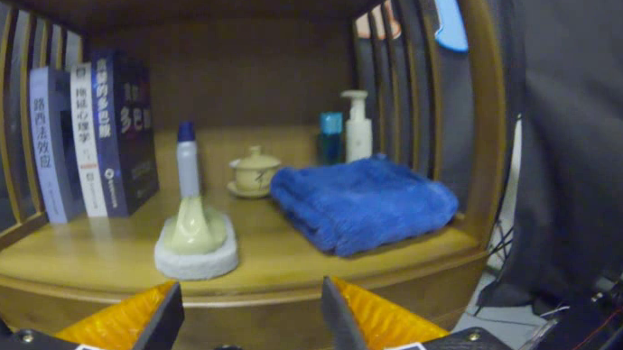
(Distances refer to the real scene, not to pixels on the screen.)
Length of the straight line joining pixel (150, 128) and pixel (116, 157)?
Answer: 14.3 cm
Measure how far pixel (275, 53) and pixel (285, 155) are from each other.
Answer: 23.8 cm
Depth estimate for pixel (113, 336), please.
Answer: 7.3 cm
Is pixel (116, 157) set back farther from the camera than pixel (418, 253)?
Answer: yes
